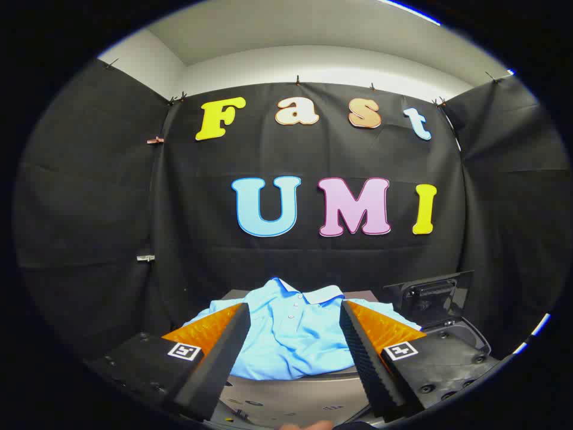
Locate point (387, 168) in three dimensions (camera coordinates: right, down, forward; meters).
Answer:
(0.510, -0.280, 0.877)

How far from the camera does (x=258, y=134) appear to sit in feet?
2.975

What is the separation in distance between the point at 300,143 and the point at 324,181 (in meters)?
0.248

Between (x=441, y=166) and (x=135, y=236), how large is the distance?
1.752m

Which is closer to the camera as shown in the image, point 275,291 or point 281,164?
point 275,291

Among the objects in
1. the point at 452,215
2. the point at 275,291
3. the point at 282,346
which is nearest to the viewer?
the point at 282,346

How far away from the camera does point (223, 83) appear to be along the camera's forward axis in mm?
935

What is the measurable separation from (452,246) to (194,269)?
1449mm

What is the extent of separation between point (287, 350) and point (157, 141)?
4.060 ft

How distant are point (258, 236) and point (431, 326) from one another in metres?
0.823

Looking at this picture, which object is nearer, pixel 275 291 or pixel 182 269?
pixel 275 291

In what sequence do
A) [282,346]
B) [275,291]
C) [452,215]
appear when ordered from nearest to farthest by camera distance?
[282,346], [275,291], [452,215]

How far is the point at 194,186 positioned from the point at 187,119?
50.0 centimetres

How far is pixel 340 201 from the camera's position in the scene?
0.876 meters

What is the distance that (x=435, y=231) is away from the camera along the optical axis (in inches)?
32.98

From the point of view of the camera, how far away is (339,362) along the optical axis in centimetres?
18.3

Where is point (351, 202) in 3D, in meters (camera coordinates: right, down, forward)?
(0.303, -0.067, 0.873)

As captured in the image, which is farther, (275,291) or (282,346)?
(275,291)

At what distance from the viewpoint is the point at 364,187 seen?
87.4 centimetres

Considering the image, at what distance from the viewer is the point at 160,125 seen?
890 millimetres

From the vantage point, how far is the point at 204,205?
0.901 meters

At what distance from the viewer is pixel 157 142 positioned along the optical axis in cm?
88.6

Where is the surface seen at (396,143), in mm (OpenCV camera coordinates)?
(595, -462, 884)
